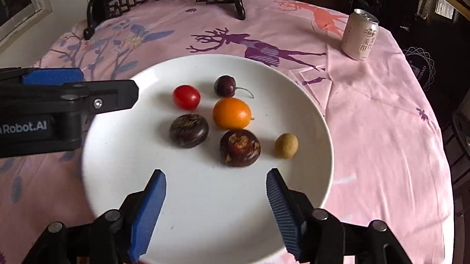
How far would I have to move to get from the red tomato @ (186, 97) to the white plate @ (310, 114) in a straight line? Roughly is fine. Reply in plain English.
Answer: About 141 mm, straight-line.
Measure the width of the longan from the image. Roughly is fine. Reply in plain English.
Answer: I'd say 24 mm.
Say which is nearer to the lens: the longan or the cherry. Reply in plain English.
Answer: The longan.
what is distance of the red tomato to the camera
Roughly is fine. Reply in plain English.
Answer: 241 mm or so.
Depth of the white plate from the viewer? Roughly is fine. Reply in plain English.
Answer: Roughly 221 mm.
